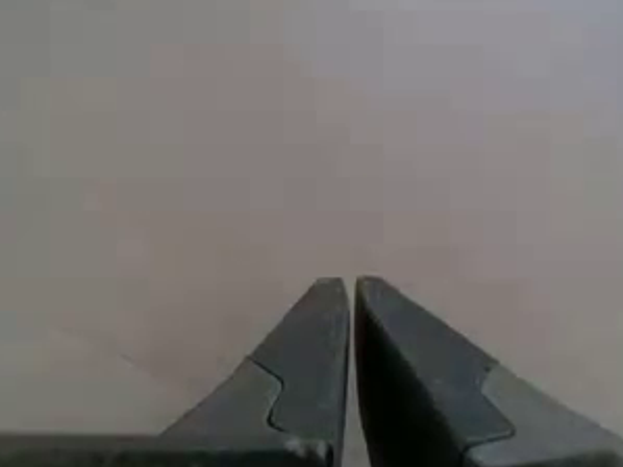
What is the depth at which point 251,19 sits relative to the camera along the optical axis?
14.8 cm

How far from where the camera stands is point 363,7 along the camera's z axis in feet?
0.494

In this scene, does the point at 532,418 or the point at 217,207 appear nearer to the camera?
the point at 532,418

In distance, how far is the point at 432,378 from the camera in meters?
0.072

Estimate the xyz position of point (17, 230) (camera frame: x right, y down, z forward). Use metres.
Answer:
(-0.058, -0.001, 0.131)

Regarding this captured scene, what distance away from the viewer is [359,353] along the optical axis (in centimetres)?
7.6

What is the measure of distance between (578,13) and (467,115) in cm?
3.8

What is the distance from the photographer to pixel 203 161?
0.138 metres

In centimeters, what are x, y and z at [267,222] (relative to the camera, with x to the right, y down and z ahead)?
(-0.9, -0.2, 13.6)

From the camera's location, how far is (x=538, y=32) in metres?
0.151

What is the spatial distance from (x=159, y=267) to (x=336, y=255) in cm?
3.5

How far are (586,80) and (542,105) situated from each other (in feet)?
0.040

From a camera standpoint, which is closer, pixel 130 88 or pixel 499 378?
pixel 499 378

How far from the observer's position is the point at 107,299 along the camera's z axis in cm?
12.9

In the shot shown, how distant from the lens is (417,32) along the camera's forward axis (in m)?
0.150

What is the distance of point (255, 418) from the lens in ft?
0.203

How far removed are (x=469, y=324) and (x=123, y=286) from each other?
6.7 centimetres

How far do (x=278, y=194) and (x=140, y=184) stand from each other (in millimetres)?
28

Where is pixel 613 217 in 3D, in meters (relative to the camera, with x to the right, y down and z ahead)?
(0.062, -0.003, 0.140)

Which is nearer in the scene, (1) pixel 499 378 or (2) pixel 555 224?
(1) pixel 499 378
